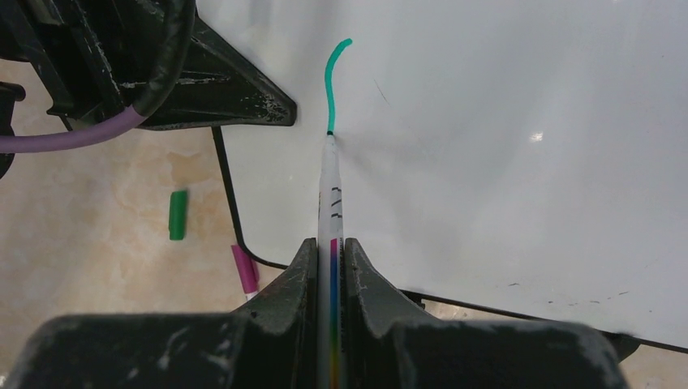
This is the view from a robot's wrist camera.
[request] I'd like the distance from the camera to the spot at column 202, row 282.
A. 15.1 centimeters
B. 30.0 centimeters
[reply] B
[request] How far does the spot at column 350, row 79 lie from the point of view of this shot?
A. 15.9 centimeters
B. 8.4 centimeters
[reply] A
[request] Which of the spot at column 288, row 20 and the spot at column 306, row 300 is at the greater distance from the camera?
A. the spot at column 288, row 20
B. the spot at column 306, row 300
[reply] A
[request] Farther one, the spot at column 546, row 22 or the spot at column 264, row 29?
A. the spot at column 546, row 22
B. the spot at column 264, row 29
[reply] B
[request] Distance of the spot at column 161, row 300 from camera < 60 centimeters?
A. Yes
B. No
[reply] A
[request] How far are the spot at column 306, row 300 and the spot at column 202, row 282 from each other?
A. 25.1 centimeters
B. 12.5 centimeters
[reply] A
